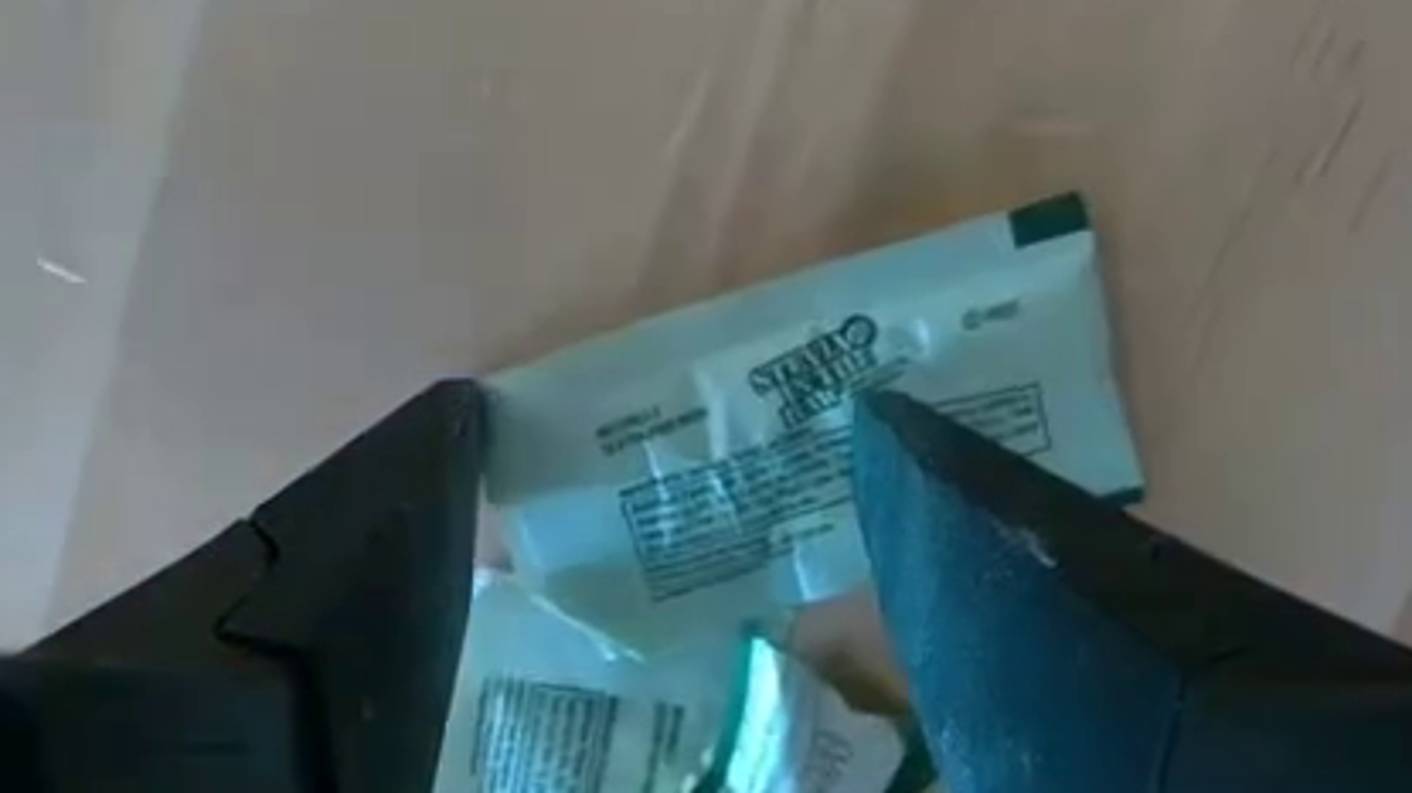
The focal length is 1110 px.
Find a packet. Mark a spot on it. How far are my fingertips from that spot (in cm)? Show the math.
Where the fingertips would meet: pixel (692, 448), depth ≈ 11.0 cm
Packet: pixel (668, 484), depth ≈ 10.2 cm
Ahead = object depth - fingertip depth = 10.2 - 11.0 = -0.8 cm
Right of the fingertips ≈ -0.3 cm
Down from the fingertips ≈ 0.2 cm
Straight-line distance = sqrt(ahead^2 + right^2 + down^2) = sqrt((-0.8)^2 + (-0.3)^2 + 0.2^2) = 0.9 cm
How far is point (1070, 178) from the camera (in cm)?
9.9
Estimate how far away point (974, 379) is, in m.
0.100
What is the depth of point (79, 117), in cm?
9.5
